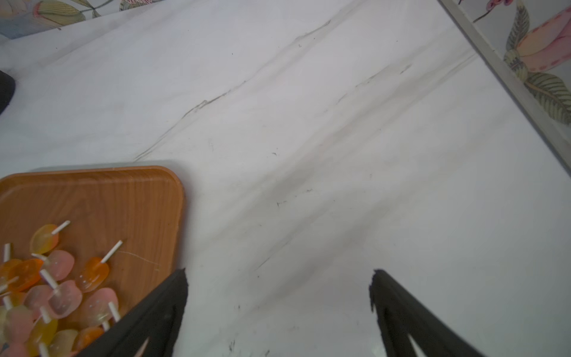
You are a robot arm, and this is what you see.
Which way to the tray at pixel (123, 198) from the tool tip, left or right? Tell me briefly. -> Aligning the TCP with the tray at pixel (123, 198) requires a shift to the left.
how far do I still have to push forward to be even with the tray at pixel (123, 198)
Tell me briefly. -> The axial distance from the jaws to the tray at pixel (123, 198) is 94 mm.
